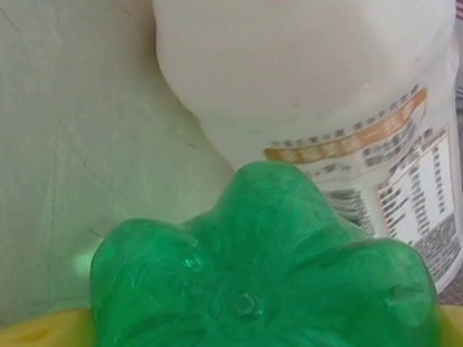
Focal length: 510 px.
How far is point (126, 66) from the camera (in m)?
0.115
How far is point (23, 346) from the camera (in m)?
0.073
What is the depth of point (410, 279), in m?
0.081
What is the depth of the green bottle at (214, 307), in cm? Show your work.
Real size ≈ 5.6 cm
Edge pixels: (91, 307), (437, 307)
Size in pixels = 437 − 91 = 346 px
Distance = focal length × real size ÷ size in pixels = 510 × 5.6 ÷ 346 = 8.3 cm
